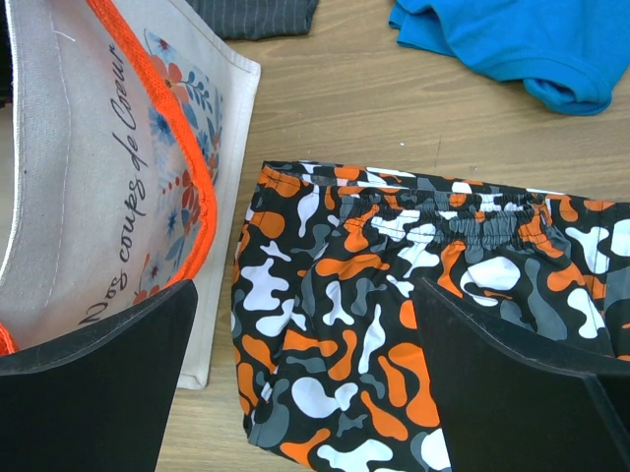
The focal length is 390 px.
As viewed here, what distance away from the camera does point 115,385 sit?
91mm

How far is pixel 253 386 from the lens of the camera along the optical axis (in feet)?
1.134

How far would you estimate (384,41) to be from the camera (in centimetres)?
38.6

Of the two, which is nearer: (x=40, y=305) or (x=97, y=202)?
(x=40, y=305)

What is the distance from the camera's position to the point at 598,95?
30.0 cm

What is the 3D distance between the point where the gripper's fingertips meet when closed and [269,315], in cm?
20.5

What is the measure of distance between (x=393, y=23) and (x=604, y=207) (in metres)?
0.255

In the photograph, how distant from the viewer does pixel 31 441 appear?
6.5cm

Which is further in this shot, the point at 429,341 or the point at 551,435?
the point at 429,341

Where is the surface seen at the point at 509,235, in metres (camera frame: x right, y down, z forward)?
(0.146, -0.002, 0.292)

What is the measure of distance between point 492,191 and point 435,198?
48 millimetres

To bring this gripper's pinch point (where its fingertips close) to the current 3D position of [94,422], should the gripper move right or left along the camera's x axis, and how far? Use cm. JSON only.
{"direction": "left", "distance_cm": 4.2}

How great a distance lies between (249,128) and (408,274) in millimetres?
227

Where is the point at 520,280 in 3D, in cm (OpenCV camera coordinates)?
(15.0, 3.2, 28.5)

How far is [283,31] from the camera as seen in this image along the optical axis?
406mm

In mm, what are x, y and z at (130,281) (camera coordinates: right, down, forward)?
(-113, 26, 232)

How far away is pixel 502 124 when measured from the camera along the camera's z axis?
34.2 cm

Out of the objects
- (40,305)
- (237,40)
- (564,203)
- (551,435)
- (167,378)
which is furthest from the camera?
(237,40)

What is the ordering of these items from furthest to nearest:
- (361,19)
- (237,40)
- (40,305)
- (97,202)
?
(237,40) > (361,19) > (97,202) > (40,305)

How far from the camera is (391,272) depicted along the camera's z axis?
314 mm

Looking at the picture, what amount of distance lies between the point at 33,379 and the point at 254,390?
0.992 ft

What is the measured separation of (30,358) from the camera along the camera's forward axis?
0.077 metres

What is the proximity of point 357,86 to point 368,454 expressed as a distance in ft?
1.102

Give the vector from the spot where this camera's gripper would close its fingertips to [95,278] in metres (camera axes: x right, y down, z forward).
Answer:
(-0.109, 0.001, 0.050)

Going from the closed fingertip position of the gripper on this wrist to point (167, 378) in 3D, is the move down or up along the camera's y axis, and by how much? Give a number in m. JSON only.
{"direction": "down", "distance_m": 0.025}

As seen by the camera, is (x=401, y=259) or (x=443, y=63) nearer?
(x=401, y=259)

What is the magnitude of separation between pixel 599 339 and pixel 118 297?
0.324m
